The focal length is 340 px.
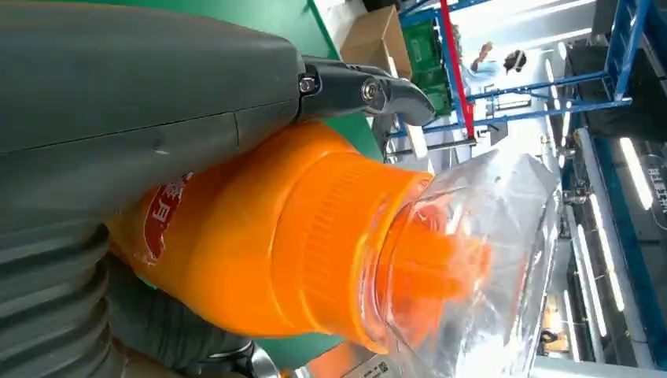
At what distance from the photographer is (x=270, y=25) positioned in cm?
55.9
